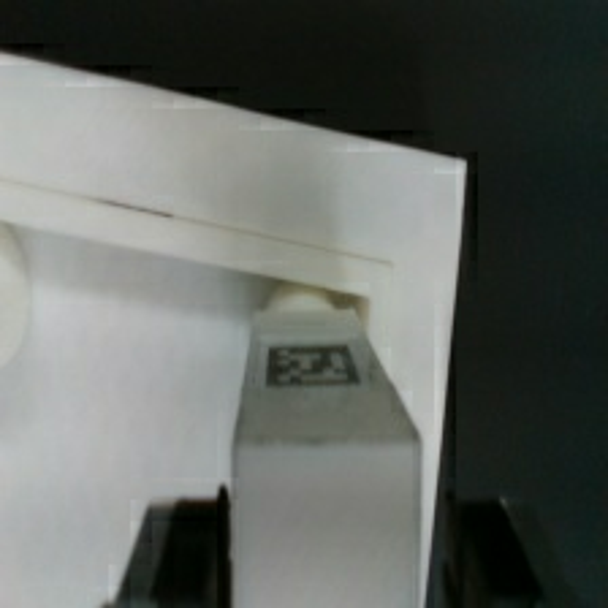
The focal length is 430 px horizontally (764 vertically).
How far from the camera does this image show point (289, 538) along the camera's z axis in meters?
0.068

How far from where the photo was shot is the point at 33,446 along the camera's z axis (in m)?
0.158

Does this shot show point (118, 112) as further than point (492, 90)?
No

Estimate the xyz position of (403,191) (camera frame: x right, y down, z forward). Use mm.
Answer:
(28, -18, 129)

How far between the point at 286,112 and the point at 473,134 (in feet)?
0.224

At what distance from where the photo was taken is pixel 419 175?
0.422ft

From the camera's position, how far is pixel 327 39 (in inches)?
5.96

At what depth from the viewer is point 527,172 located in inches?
6.26

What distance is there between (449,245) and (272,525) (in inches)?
3.34

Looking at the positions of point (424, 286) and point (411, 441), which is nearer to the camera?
point (411, 441)

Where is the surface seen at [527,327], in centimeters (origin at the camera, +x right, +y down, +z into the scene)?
(8.4, 0.6, 16.5)

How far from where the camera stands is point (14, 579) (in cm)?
16.3

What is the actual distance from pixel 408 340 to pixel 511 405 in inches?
2.42

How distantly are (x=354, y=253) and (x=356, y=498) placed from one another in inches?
2.63

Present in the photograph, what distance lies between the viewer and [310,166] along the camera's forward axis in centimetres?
12.7

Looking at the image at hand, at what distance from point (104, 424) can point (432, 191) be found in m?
0.124

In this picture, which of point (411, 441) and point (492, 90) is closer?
point (411, 441)

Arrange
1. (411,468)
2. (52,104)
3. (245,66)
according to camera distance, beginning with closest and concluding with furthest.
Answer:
(411,468), (52,104), (245,66)

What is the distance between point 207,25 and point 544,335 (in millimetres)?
140

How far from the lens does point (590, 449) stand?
171 mm

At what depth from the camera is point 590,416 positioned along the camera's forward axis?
0.169 metres

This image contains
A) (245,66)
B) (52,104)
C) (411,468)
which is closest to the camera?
(411,468)

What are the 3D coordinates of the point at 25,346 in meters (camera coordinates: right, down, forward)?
(-0.102, 0.009, 0.155)
